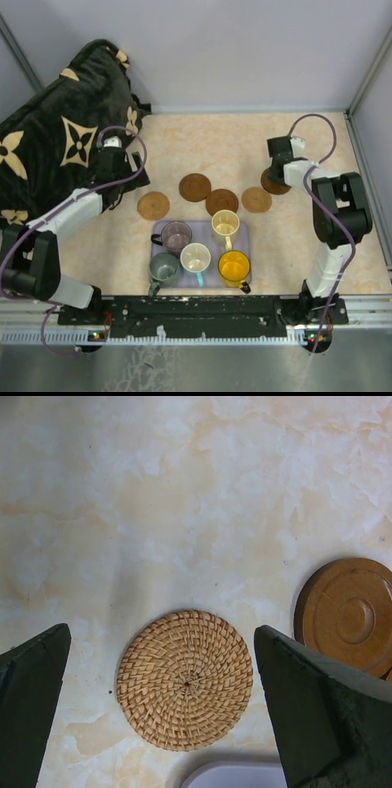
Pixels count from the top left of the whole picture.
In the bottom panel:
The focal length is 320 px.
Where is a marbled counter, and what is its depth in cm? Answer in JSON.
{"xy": [140, 494], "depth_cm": 23.1}
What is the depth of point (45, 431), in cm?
21.4
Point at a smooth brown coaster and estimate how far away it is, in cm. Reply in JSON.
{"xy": [352, 615], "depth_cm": 26.9}
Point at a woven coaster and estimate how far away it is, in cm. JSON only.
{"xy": [185, 679], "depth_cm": 23.9}
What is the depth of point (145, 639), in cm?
23.1
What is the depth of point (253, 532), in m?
0.252
